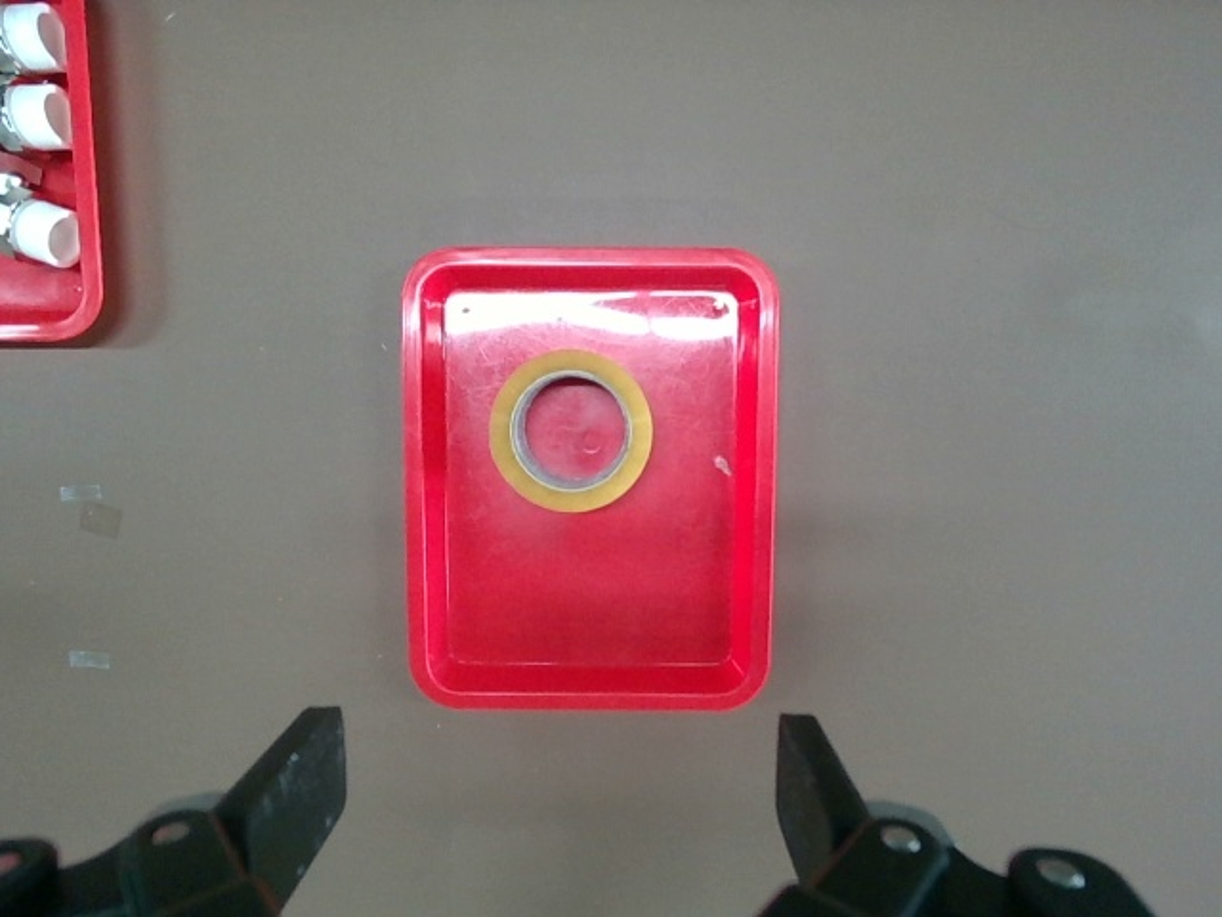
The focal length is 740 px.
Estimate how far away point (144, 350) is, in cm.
55.2
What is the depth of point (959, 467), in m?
0.56
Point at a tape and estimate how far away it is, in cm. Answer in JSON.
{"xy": [562, 495], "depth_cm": 51.1}
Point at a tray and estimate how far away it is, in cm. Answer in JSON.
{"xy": [592, 386], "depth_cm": 55.1}
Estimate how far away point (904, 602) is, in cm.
56.6
